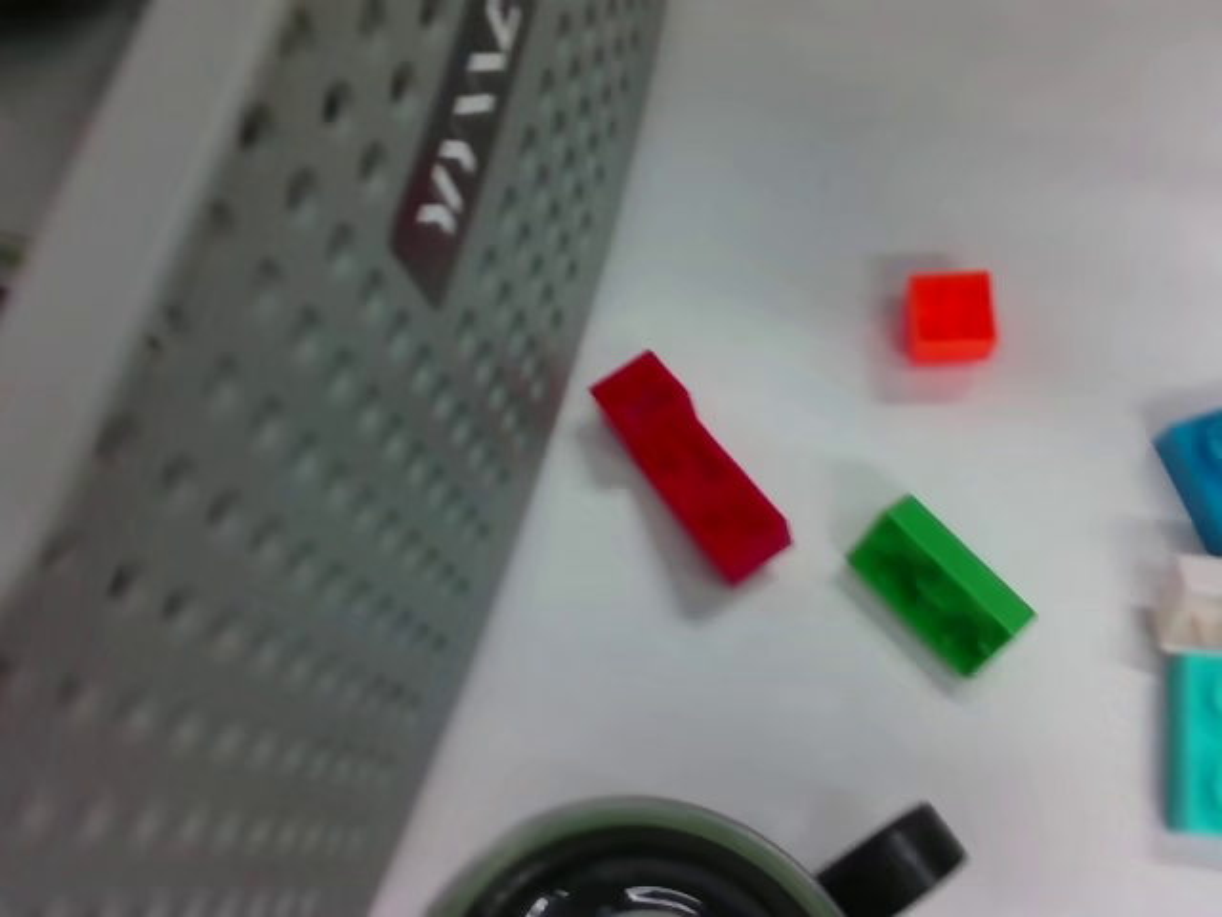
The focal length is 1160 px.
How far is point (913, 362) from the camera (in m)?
0.239
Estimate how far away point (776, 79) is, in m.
0.268
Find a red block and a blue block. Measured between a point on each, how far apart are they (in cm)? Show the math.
Red block: pixel (715, 501), depth ≈ 22.8 cm
Blue block: pixel (1194, 768), depth ≈ 20.6 cm
Offset in the image plane ≈ 9.4 cm
Depth offset = 22.8 − 20.6 = 2.2 cm
Total distance = √(offset in the image plane² + depth offset²) = √(9.4² + 2.2²) = 9.7 cm
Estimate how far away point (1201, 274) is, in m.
0.241
